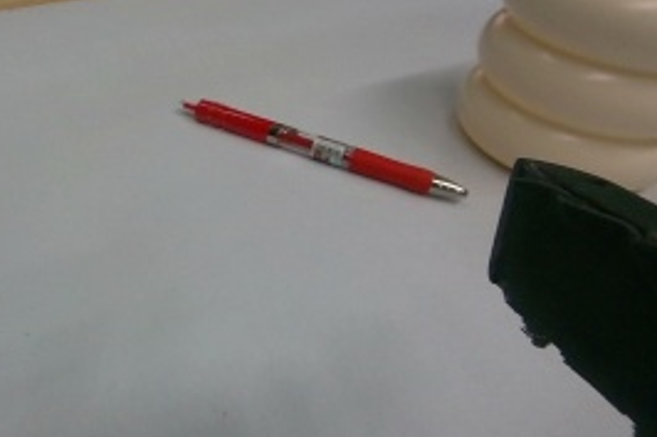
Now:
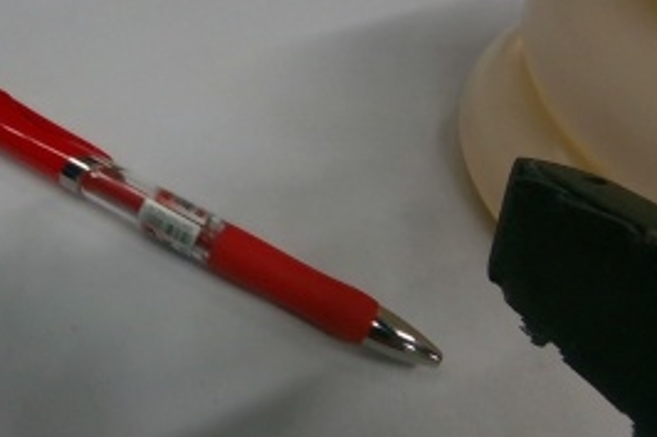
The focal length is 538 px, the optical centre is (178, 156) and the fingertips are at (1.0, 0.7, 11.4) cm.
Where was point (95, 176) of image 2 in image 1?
[285, 133]
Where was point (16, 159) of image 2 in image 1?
[237, 134]
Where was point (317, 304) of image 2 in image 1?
[405, 176]
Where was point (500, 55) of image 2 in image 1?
[469, 78]
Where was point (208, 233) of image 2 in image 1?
[347, 152]
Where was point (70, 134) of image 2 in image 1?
[267, 118]
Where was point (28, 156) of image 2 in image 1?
[249, 129]
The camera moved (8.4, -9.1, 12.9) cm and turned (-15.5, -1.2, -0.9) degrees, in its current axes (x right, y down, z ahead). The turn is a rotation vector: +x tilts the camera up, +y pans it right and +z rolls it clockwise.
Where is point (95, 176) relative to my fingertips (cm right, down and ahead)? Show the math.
Match in image 1: (285, 133)
Lens distortion: small
Corrected for the turn = (285, 133) rotated by (15.5, 1.2, 0.9) degrees = (304, -17)
Parallax in x = 304 − 95 = 209 px
Pixels from centre = 304 − 178 = 126 px
Depth = (focal length × move right − pixels from centre × move ahead) / parallax = (538 × 8.4 − 126 × 12.9) / 209 = (4519.2 − 1625.4) / 209 = 2893.8 / 209 = 13.8 cm
Right of the camera = (x − centre x) × depth / focal length = (95 − 178) × 13.8 / 538 = -2.1 cm
Down from the camera = (y − centre y) × depth / focal length = (176 − 156) × 13.8 / 538 = 0.5 cm
Offset = (right, down, depth) − fingertips = (-2.1, 0.5, 13.8) − (1.0, 0.7, 11.4) = (-3.1, -0.2, 2.4) cm
Between the fingers? no
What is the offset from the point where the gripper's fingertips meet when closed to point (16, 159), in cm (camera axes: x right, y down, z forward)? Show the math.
Match in image 1: (237, 134)
Lens distortion: small
Corrected for the turn = (237, 134) rotated by (15.5, 1.2, 0.9) degrees = (253, -16)
Parallax in x = 253 − 16 = 237 px
Pixels from centre = 253 − 178 = 75 px
Depth = (focal length × move right − pixels from centre × move ahead) / parallax = (538 × 8.4 − 75 × 12.9) / 237 = (4519.2 − 967.5) / 237 = 3551.7 / 237 = 15.0 cm
Right of the camera = (x − centre x) × depth / focal length = (16 − 178) × 15.0 / 538 = -4.5 cm
Down from the camera = (y − centre y) × depth / focal length = (159 − 156) × 15.0 / 538 = 0.1 cm
Offset = (right, down, depth) − fingertips = (-4.5, 0.1, 15.0) − (1.0, 0.7, 11.4) = (-5.5, -0.6, 3.6) cm
Between the fingers? no
